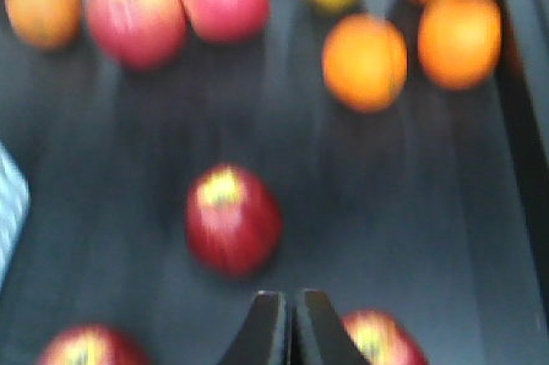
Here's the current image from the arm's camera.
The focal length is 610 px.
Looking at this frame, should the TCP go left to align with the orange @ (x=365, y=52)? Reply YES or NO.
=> NO
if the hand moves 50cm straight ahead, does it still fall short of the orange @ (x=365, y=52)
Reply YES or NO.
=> NO
